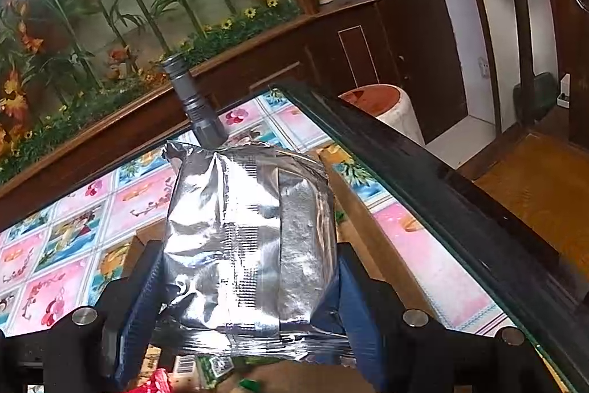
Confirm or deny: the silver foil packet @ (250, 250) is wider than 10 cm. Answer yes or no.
No
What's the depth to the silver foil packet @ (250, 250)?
Close to 0.109 m.
